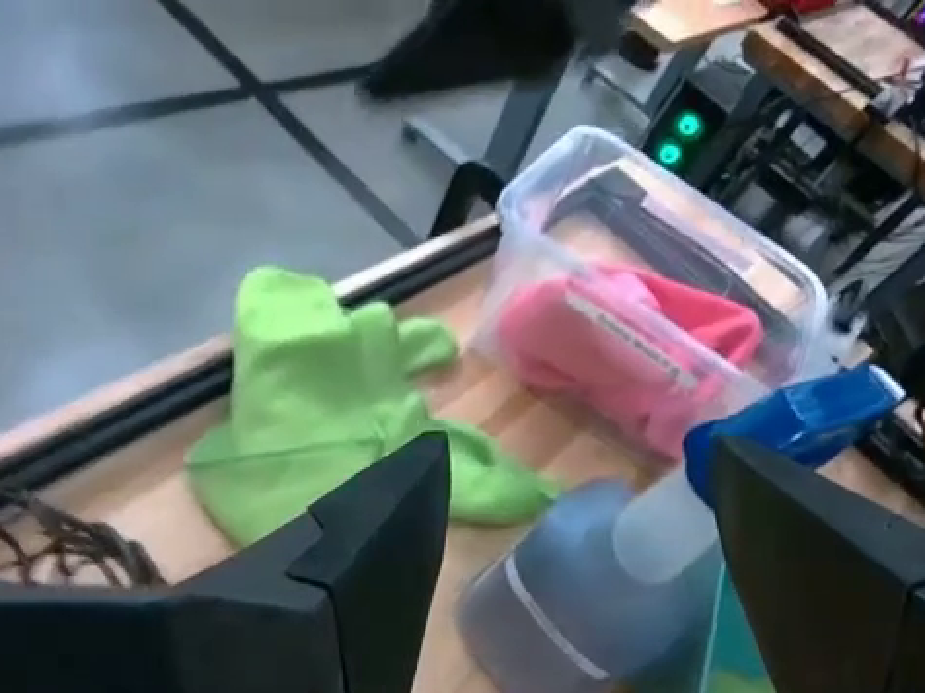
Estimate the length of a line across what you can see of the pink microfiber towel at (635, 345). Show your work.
True size: about 16.0 cm
Endpoints: (522, 288), (723, 390)
Apparent size = sqrt((723 - 522)^2 + (390 - 288)^2) = 225 px
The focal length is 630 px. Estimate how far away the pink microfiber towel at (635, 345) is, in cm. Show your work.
Distance = focal length * true size / apparent size = 630 * 16.0 / 225 = 44.8 cm
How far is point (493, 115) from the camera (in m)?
2.457
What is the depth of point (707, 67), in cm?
207.2
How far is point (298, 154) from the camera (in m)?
1.904
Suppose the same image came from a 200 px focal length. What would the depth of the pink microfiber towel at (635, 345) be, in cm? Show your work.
Distance = focal length * true size / apparent size = 200 * 16.0 / 225 = 14.2 cm
